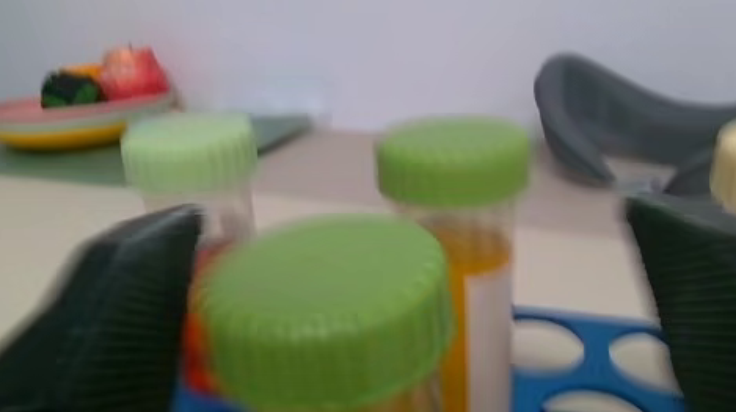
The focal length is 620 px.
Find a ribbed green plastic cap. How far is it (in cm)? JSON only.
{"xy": [328, 314], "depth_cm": 8.2}
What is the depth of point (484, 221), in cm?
14.4
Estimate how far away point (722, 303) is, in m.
0.07
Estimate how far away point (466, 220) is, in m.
0.14
